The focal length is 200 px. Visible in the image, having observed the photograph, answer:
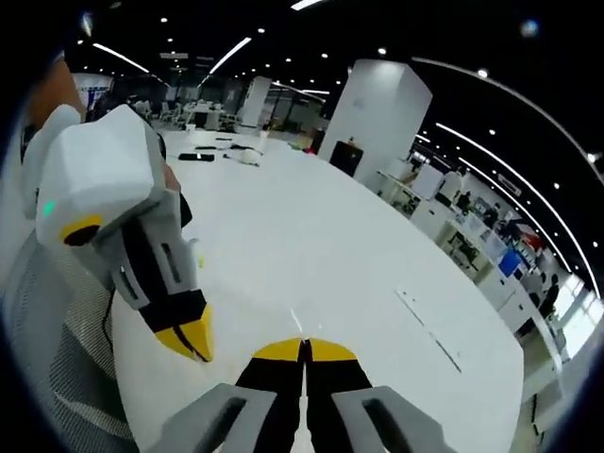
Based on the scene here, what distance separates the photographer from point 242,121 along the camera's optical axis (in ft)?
15.092

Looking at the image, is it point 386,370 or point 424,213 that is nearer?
point 386,370

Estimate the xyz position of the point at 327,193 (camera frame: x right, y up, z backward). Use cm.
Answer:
(10.6, 19.5, -81.9)

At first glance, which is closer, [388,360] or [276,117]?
[388,360]

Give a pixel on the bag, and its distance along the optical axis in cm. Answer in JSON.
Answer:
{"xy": [297, 324], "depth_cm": 30.0}

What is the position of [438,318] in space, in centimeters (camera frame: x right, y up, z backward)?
(36.2, -20.9, -41.2)

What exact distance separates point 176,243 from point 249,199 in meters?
0.481

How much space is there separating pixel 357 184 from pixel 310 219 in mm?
699

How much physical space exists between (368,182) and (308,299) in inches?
95.55

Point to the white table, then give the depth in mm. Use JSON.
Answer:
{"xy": [311, 237], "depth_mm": 515}

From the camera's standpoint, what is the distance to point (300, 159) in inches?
47.12

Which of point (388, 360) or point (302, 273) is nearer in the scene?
point (388, 360)

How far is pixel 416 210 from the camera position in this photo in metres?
1.900

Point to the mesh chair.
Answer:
(75, 377)

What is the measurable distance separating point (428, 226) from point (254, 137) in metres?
1.919

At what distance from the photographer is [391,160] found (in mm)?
2134

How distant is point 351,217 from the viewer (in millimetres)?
707

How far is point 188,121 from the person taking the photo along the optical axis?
3.590 metres

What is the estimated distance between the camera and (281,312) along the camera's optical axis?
1.009 ft

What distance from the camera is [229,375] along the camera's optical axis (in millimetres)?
199
